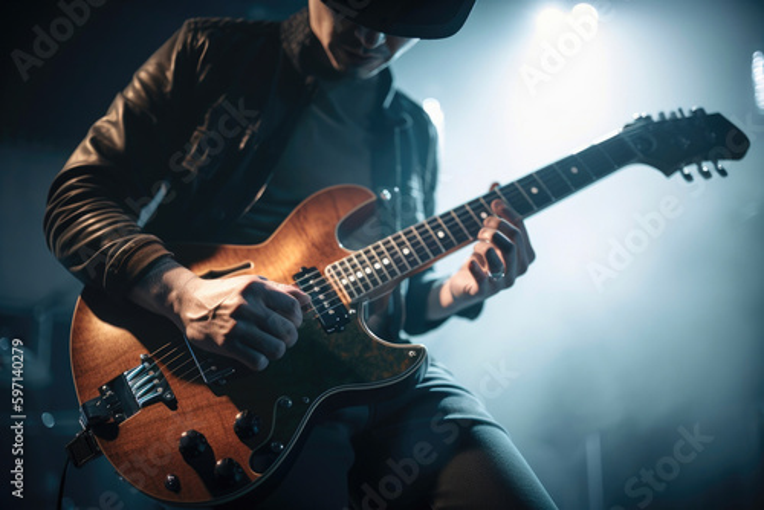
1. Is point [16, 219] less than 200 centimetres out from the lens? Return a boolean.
True
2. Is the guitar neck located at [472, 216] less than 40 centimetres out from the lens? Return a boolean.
False
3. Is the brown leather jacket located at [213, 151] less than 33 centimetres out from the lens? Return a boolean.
False
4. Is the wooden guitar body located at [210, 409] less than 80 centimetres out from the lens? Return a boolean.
True
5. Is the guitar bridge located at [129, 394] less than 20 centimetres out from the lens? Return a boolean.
False
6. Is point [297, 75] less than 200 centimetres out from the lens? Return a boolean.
True
